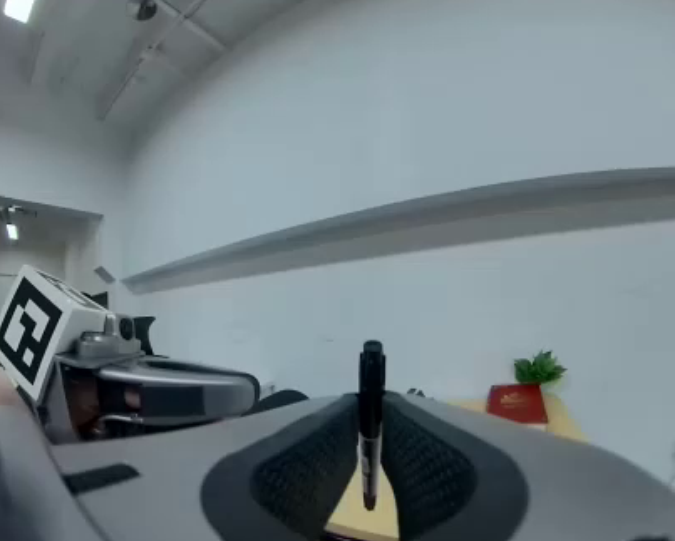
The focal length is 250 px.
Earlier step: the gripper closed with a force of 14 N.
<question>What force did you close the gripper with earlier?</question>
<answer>I closed the gripper with a force of 14 N.</answer>
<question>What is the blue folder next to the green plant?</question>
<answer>It's red, not blue.</answer>
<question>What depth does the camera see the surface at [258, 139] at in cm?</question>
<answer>126.1</answer>
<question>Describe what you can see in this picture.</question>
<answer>Your gripper's dark textured fingers hold a pen upright in front of a large pale wall, with another device bearing a black-and-white square marker on the left and a leafy plant by a red item on the right.</answer>
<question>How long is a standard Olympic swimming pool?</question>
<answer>A standard Olympic swimming pool is 50 metres long.</answer>
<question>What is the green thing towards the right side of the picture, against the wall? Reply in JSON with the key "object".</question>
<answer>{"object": "plant"}</answer>
